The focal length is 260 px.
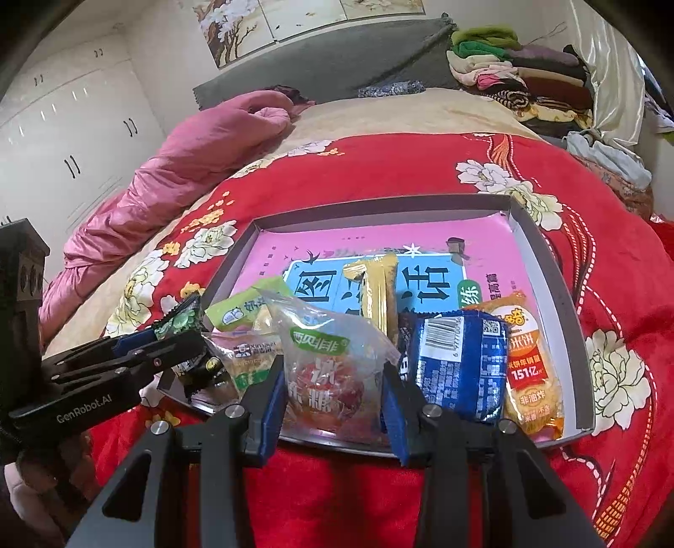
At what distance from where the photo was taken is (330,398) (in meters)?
0.09

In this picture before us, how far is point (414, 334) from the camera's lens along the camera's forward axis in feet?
0.42

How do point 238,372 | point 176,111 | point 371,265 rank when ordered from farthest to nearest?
point 176,111
point 371,265
point 238,372

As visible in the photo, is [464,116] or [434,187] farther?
[464,116]

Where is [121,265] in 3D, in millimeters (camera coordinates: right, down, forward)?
(-595, -83, 540)

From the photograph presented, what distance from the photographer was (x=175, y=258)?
34.0cm

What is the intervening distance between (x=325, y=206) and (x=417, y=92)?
58.75 inches

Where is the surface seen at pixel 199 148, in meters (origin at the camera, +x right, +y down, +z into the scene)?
(-0.377, -0.410, 0.566)

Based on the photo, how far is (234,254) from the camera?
27.1 cm

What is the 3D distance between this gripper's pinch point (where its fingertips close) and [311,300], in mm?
103

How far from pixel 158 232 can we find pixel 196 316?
1.937 ft

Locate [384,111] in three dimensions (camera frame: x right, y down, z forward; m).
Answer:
(0.188, -0.683, 0.778)

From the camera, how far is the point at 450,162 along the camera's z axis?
341 mm

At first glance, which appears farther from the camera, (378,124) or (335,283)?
(378,124)

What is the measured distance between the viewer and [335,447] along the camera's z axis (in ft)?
0.37

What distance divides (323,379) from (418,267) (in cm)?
15.6

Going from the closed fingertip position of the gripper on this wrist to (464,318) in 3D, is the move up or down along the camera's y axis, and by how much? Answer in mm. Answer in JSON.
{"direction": "up", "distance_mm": 24}

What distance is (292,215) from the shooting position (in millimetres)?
290

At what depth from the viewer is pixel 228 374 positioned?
0.507ft

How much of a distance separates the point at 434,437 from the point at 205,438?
67 millimetres

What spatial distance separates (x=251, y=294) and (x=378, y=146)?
0.41 m

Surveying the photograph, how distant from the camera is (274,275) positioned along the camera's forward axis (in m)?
0.26

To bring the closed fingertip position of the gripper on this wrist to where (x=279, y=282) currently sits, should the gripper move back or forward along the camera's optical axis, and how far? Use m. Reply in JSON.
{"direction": "forward", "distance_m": 0.096}

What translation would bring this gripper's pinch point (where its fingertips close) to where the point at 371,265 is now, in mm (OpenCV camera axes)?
(24, -56, 43)

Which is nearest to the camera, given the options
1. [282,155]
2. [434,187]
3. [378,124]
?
[434,187]

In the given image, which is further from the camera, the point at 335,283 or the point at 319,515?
the point at 335,283

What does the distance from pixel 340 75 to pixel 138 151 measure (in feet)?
6.64
